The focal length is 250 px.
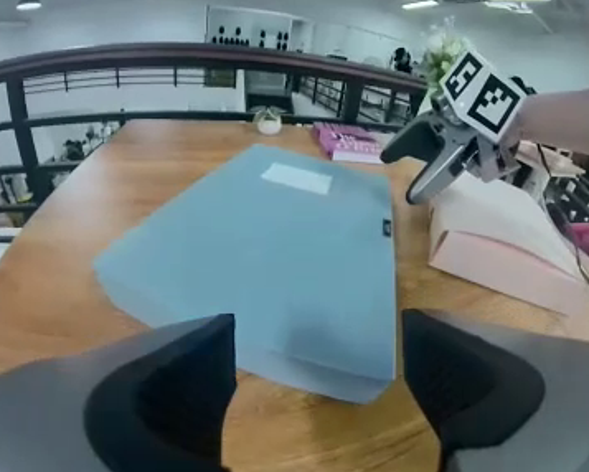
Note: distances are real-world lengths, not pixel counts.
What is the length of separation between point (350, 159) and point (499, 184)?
340mm

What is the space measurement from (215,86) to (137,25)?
2.41m

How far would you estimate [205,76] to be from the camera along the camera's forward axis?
5266 mm

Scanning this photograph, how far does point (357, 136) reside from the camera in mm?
645

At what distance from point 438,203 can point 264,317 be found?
0.970 ft

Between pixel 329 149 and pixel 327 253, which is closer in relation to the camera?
pixel 327 253

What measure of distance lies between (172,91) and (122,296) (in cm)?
678.6

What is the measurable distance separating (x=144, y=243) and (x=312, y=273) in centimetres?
14.5

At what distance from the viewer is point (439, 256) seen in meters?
0.28

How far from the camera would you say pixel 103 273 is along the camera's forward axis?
17.4 centimetres

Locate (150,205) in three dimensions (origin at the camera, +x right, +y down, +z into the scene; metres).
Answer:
(-0.211, -0.039, 0.343)

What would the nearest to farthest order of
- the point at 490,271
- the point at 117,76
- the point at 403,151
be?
the point at 490,271
the point at 403,151
the point at 117,76

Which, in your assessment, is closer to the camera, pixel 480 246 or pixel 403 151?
pixel 480 246

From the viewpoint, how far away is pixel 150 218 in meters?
0.23

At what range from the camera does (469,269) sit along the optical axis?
0.27m

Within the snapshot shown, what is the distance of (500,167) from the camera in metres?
0.26

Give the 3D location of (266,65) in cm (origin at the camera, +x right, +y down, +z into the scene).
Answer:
(-10.2, -54.9, 69.2)

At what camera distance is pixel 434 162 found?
256 millimetres

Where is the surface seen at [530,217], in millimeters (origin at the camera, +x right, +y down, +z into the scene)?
(395, -17, 317)

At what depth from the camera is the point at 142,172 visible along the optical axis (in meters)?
0.41

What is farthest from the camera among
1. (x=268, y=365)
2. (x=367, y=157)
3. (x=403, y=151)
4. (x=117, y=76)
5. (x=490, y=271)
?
(x=117, y=76)

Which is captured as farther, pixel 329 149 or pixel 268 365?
pixel 329 149

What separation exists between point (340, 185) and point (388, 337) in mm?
216
